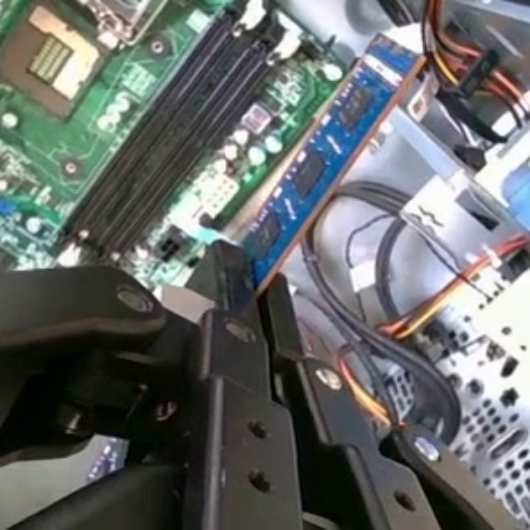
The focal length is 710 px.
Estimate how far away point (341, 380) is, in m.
0.124
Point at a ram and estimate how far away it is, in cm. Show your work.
Position in the image: (332, 154)
Edges: (255, 262), (401, 45)
Span in pixels = √((401 − 255)² + (262 − 45)²) = 262 px
Real span ≈ 5.3 cm
Distance = focal length × real span / span in pixels = 710 × 5.3 / 262 = 14.4 cm
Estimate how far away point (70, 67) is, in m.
0.338
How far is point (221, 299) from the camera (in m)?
0.135
